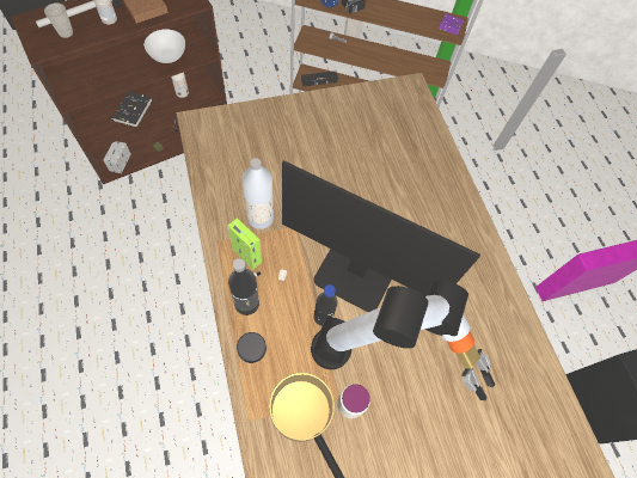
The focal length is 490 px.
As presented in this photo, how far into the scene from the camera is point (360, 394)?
1.278 metres

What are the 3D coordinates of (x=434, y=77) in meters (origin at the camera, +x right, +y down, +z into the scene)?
(0.568, -0.791, 2.393)

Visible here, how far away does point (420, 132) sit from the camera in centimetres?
183.4

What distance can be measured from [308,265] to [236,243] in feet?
0.807

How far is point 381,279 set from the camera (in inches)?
60.77

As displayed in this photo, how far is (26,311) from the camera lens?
226.7cm

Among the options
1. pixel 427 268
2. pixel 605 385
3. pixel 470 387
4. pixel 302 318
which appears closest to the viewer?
pixel 470 387

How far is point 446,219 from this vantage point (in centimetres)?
167.0

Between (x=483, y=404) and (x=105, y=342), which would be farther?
(x=105, y=342)

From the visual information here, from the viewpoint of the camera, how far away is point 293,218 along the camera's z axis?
1409mm

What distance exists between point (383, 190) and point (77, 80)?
1497 mm

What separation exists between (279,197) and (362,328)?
700 mm

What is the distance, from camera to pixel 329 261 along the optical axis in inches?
61.40

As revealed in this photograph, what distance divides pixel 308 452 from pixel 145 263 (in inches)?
57.41

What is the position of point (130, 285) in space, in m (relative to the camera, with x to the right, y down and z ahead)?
(-0.914, 0.225, 2.358)

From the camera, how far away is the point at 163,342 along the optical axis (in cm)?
224.3

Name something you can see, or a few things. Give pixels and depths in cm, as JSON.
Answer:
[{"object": "box", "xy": [245, 243], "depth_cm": 139.6}, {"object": "bottle", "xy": [258, 195], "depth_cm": 142.0}, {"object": "jar", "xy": [353, 400], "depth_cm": 127.0}]

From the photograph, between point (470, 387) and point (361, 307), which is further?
point (361, 307)
